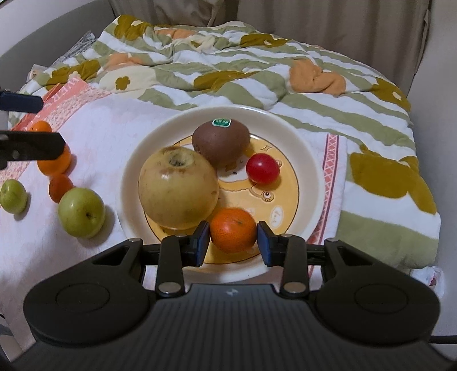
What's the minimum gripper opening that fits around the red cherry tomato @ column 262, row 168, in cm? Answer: 3.2 centimeters
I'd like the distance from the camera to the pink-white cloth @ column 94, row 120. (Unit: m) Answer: 0.311 meters
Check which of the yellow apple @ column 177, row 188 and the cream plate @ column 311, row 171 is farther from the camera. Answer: the cream plate
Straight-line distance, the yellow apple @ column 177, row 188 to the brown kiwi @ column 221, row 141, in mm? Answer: 75 millimeters
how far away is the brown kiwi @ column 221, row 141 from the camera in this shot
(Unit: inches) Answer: 8.2 inches
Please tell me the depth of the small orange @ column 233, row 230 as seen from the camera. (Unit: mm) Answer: 129 millimeters
